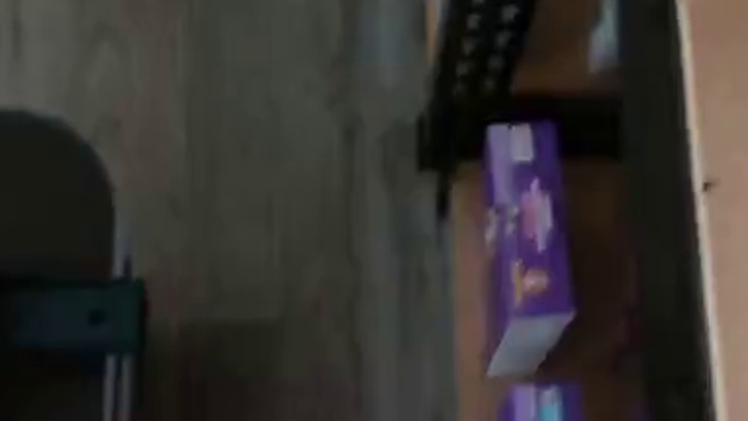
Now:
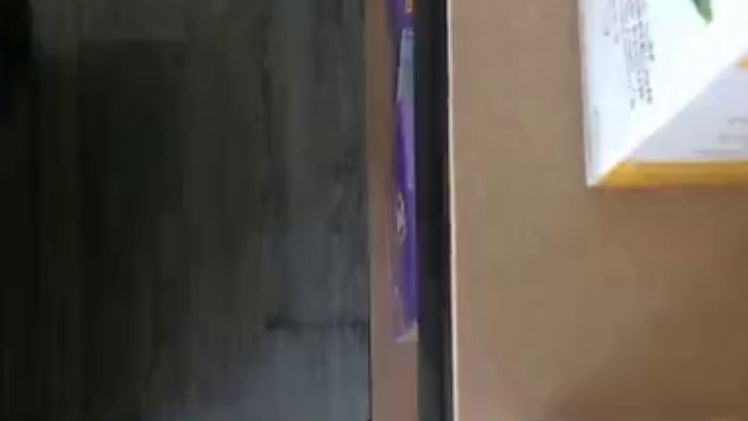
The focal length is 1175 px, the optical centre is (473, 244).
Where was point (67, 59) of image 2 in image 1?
[170, 338]
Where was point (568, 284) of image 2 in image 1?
out of view
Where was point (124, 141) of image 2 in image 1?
[221, 416]
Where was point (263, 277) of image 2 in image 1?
out of view
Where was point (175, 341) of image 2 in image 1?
out of view
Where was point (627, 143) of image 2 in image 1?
out of view
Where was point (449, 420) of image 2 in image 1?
out of view
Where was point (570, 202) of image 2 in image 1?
out of view
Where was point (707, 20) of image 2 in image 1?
out of view
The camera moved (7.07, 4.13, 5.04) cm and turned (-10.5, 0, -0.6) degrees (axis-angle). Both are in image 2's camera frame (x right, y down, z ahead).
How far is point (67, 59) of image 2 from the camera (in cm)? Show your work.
Same point in image 1: (170, 338)
Lens distortion: small
Without the rotation = (170, 338) rotated by (10.5, 0, 0.6) degrees = (169, 119)
Disparity in x = 169 - 67 = 102 px
Pixels from centre = 169 - 473 = -304 px
Depth = (focal length · move right - pixels from centre · move ahead) / disparity = (1175 · 7.07 - (-304) · 5.04) / 102 = (8307.25 - (-1532.16)) / 102 = 9839.41 / 102 = 96.5 cm
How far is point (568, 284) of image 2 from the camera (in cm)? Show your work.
Same point in image 1: out of view, so can't triangulate
Depth ≈ 25.3 cm
